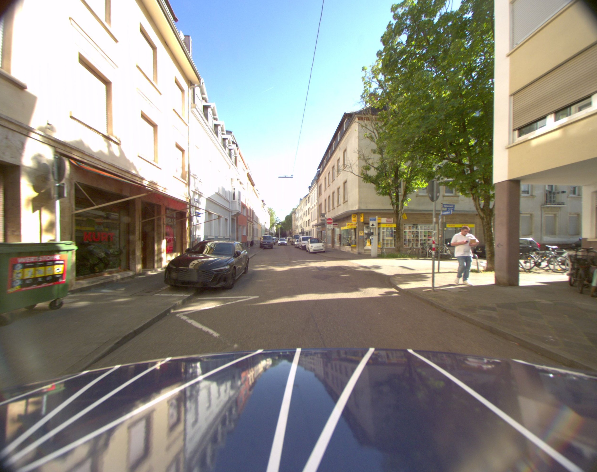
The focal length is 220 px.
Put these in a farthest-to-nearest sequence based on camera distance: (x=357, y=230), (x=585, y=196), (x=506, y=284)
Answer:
(x=357, y=230), (x=585, y=196), (x=506, y=284)

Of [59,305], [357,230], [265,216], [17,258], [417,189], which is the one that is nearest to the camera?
[17,258]

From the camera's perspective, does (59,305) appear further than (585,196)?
No

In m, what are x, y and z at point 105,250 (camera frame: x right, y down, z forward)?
(-6.01, 0.46, 6.77)

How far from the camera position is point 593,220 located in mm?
6543

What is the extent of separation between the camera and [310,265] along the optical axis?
12.8m

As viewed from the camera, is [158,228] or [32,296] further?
[158,228]

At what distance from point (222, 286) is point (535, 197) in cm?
2768

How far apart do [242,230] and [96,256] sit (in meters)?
21.7

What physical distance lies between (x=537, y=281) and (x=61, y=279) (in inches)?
540

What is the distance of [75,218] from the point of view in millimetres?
5312

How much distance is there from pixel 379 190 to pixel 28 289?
683 inches

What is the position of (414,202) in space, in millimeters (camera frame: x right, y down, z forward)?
(10091, -2865, 18742)

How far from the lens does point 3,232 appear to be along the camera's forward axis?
14.1 ft

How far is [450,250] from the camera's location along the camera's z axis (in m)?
6.69

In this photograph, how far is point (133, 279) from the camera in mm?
7615

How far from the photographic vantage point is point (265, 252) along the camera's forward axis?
23218mm

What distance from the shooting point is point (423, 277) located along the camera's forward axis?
28.8 feet

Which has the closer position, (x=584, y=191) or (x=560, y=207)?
(x=584, y=191)

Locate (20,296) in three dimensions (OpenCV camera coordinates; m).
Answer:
(-4.71, 1.03, 3.67)

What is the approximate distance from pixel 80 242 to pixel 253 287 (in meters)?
5.43

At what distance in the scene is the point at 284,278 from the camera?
8658 mm

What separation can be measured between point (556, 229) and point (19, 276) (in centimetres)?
3270
